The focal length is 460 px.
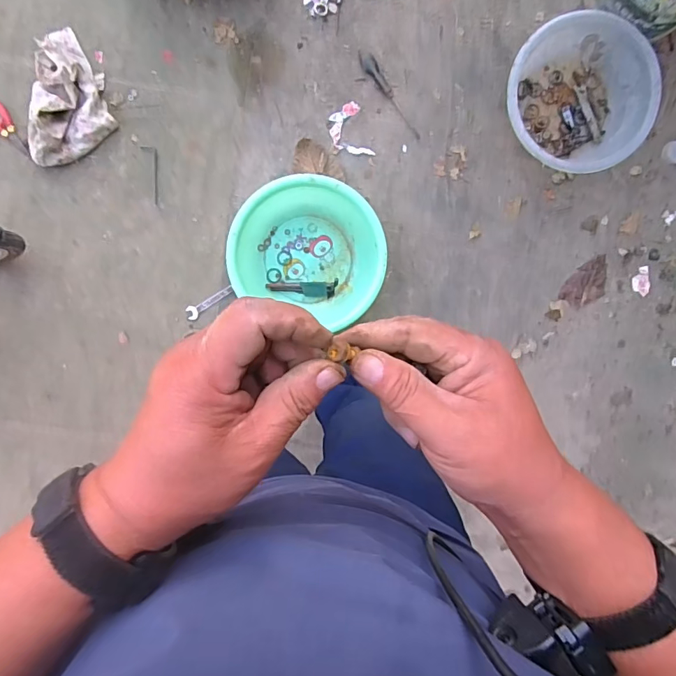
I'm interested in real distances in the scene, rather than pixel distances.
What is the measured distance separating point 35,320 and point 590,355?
4.655 feet

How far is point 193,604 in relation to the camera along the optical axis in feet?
0.708

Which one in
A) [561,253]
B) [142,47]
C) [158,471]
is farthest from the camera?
[561,253]

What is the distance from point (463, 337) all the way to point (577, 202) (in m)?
1.117

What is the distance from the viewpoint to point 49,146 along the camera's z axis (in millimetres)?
1002

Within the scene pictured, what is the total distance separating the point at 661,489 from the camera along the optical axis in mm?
1238

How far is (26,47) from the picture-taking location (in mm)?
1005

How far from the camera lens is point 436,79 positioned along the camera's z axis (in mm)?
1094

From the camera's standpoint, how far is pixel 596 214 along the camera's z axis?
1.163m

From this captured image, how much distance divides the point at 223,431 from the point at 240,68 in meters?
1.093

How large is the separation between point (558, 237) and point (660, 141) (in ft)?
1.067

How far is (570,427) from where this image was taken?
4.098 feet

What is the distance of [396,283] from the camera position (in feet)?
3.841

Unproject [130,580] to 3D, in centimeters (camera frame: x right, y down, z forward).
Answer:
(-9.9, 11.6, 21.9)

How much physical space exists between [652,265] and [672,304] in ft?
0.417

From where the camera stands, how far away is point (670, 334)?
1218 mm

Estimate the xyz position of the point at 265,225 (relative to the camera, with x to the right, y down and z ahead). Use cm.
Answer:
(-17.4, -26.6, 109.2)

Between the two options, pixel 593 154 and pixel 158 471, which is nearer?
pixel 158 471

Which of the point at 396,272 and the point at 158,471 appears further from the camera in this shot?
the point at 396,272

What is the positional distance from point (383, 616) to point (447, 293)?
1039mm

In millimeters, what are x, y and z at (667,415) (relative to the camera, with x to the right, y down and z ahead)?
(887, 207, 1235)

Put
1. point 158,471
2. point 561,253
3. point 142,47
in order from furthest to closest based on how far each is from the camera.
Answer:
point 561,253, point 142,47, point 158,471
